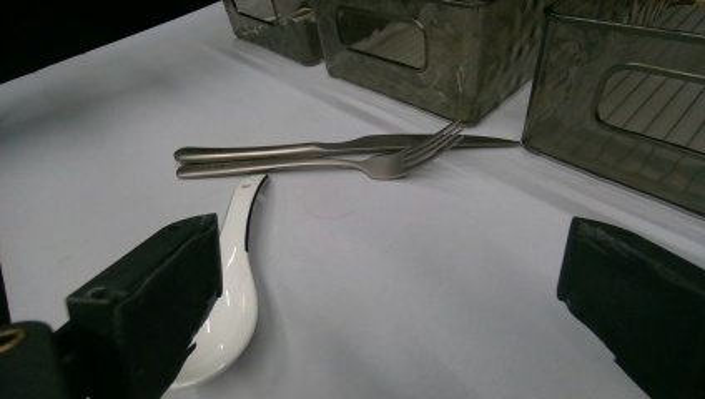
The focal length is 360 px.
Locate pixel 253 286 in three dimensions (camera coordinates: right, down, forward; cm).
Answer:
(-4.5, 4.0, 16.6)

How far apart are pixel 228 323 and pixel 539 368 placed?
12.6 cm

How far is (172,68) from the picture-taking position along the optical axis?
1.283 feet

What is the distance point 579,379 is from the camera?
12.6cm

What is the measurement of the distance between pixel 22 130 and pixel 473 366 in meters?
0.44

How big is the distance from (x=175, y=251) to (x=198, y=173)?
7.49 inches

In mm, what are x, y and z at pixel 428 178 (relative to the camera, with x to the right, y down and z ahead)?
(44, -12, 208)

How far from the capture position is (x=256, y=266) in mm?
185

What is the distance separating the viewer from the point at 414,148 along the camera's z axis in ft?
0.73

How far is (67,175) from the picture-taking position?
278 mm

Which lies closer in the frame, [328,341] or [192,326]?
[192,326]

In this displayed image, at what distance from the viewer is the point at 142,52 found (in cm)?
44.6

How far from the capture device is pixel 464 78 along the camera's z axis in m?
0.21

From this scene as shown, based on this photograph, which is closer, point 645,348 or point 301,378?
point 645,348

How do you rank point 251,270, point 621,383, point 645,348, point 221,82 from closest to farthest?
1. point 645,348
2. point 621,383
3. point 251,270
4. point 221,82

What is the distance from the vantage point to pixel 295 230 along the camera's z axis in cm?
19.8

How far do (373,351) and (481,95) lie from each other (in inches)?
6.43

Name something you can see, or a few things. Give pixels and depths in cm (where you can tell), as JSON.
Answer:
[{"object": "white ceramic soup spoon", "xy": [228, 300]}, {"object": "steel table knife", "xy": [333, 148], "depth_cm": 23.4}]
